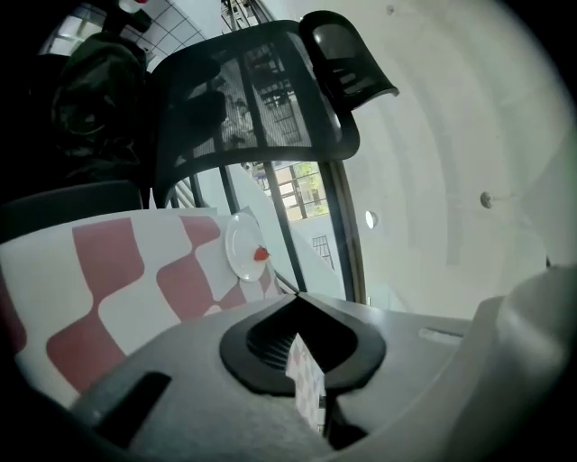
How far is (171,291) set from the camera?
133mm

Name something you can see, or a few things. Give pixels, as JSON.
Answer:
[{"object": "dark mesh chair", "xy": [262, 100]}]

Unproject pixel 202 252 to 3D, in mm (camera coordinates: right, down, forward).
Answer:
(-146, 37, 200)

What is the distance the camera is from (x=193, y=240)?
0.189 meters

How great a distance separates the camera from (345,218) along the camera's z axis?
0.432 metres

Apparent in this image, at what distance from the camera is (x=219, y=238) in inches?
9.71

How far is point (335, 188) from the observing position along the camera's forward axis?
418mm

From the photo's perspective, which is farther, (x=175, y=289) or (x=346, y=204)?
(x=346, y=204)

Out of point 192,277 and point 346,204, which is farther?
point 346,204

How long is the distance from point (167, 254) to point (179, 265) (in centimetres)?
2.4

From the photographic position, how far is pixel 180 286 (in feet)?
0.484

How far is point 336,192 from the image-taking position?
42.1 centimetres

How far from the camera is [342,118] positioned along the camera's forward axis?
25.5 centimetres

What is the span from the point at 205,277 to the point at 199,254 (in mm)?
39

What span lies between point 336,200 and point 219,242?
36.2cm

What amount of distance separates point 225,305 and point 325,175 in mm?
441

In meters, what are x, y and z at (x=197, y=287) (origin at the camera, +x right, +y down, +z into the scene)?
(-0.141, 0.087, 0.174)

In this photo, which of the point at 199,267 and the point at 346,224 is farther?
the point at 346,224
